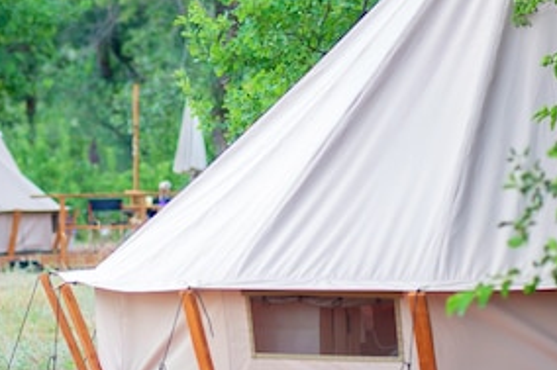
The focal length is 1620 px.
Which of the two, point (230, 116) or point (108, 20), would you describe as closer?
point (230, 116)

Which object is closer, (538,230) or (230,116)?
(538,230)

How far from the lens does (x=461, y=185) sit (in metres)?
7.98

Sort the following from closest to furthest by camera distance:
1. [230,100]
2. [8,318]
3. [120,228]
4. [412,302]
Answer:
[412,302] < [230,100] < [8,318] < [120,228]

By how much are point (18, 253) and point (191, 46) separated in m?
13.6

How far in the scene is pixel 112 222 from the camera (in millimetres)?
32563

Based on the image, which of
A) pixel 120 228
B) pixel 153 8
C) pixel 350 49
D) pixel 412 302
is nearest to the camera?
pixel 412 302

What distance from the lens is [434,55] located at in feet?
28.2

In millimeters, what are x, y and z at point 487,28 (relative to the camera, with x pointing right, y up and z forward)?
(1073, 809, 8477)

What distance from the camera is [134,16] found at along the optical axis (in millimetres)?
38597

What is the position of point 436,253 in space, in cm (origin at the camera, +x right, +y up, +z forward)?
(74, -32, 772)

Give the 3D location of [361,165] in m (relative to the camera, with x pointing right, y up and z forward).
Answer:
(0.42, 0.10, 8.28)

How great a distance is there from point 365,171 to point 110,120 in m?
31.6

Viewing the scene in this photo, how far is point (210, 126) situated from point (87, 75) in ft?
85.6

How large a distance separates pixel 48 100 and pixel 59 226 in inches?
634

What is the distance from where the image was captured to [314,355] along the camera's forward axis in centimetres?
805

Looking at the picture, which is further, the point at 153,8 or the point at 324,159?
the point at 153,8

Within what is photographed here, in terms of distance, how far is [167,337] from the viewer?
8.43m

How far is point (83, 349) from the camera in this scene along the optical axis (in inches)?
362

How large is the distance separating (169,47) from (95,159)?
7.18m

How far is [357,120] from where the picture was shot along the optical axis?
8434mm

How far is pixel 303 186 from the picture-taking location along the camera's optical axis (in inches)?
323

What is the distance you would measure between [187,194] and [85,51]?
29872 mm
